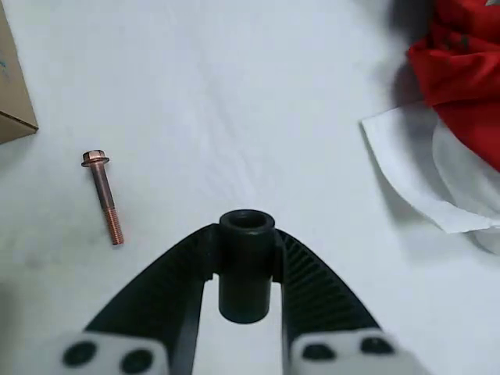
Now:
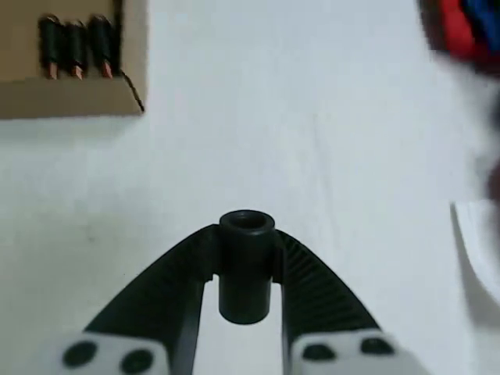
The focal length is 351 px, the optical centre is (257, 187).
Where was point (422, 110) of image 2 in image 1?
[314, 30]
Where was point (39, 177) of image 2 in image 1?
out of view
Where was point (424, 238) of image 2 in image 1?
[339, 164]
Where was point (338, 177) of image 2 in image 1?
[247, 131]
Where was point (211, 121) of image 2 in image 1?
[106, 113]
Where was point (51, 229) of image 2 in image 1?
out of view
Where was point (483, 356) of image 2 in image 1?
[409, 252]
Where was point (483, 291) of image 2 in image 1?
[401, 196]
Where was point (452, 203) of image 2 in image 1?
[360, 122]
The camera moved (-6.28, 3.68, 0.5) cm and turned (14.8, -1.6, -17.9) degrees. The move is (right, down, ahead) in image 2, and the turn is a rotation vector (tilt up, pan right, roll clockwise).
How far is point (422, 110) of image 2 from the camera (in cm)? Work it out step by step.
Match in image 1: (314, 30)
Lens distortion: small
Without the rotation = (314, 30) rotated by (-14.8, 1.6, 17.9) degrees = (349, 152)
Parallax in x = 349 − 422 = -73 px
Pixels from centre = 349 − 257 = 92 px
Depth = (focal length × move right − pixels from centre × move ahead) / parallax = (351 × (-6.28) − 92 × 0.5) / (-73) = (-2204.28 − 46) / (-73) = -2250.28 / (-73) = 30.8 cm
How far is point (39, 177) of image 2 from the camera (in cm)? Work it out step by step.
Match in image 1: out of view, so can't triangulate
Depth by eye ≈ 27.5 cm
